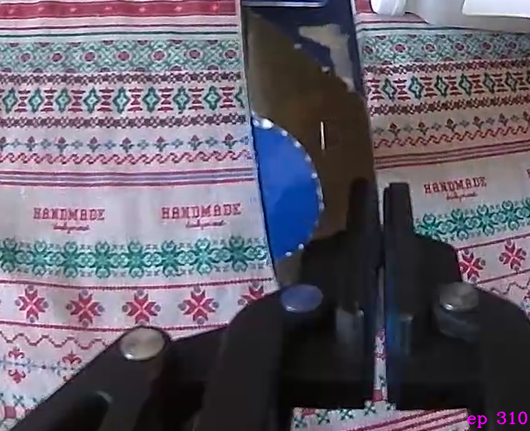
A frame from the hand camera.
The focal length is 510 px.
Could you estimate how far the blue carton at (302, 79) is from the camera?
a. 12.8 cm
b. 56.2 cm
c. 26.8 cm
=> a. 12.8 cm
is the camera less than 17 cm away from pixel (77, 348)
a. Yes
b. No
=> b. No
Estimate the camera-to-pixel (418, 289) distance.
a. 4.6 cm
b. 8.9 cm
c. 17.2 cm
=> b. 8.9 cm
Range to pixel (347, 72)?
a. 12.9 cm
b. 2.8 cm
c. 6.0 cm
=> a. 12.9 cm
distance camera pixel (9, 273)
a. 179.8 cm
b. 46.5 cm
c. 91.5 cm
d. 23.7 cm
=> d. 23.7 cm
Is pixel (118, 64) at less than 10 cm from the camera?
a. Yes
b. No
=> b. No
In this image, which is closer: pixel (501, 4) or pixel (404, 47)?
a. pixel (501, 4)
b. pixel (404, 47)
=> a. pixel (501, 4)
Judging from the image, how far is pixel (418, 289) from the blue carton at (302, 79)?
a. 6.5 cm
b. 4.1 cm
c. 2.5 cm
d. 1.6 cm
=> a. 6.5 cm
